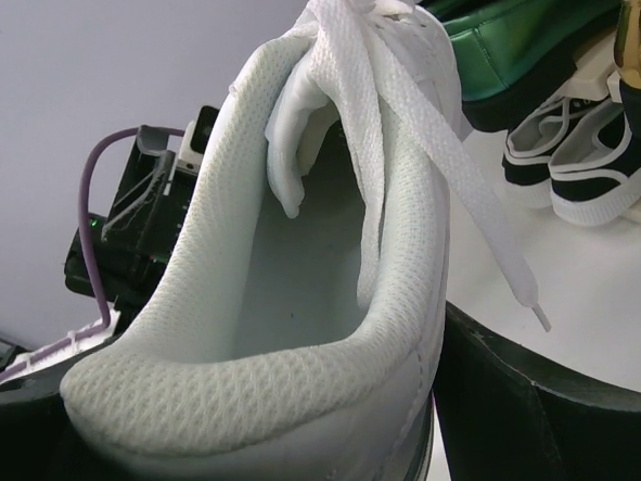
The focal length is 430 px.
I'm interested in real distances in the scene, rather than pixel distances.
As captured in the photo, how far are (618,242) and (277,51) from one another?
0.517m

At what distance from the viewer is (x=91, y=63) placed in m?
0.603

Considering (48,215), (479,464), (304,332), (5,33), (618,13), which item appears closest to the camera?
(479,464)

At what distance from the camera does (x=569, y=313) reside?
0.480 m

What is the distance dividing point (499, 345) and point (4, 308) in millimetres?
821

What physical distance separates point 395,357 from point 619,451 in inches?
1.65

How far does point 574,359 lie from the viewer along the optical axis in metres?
0.451

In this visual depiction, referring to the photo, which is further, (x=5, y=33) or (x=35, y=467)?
(x=5, y=33)

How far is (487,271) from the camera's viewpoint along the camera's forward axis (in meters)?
0.593

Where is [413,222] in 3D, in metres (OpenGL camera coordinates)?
(0.023, 0.004, -0.102)

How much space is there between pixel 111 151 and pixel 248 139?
64.0cm

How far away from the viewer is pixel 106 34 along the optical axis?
1.951ft

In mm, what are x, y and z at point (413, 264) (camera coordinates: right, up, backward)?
(21, -5, -97)

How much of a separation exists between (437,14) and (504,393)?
1.277 feet

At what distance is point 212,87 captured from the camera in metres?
0.666

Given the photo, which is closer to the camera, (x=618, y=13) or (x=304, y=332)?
(x=304, y=332)

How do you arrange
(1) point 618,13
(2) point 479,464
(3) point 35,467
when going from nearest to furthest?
(3) point 35,467 → (2) point 479,464 → (1) point 618,13

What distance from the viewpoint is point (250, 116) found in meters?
0.117

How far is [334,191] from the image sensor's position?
5.67 inches

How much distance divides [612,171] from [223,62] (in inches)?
21.45

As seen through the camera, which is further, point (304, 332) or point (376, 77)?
point (304, 332)

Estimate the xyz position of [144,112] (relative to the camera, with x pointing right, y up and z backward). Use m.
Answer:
(-0.267, 0.195, -0.648)

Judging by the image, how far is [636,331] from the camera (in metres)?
0.423
